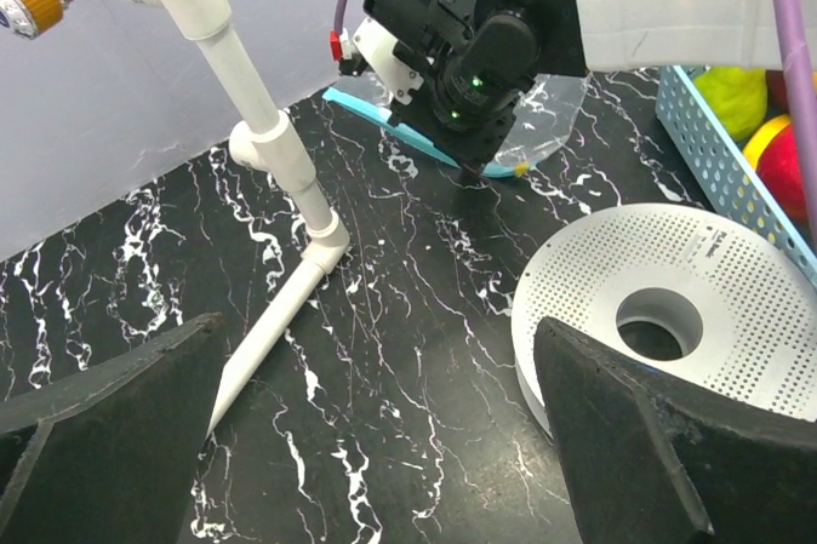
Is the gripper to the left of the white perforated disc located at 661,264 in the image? yes
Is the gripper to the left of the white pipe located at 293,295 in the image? no
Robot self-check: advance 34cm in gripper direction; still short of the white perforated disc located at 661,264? no
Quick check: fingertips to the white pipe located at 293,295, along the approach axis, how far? 214mm
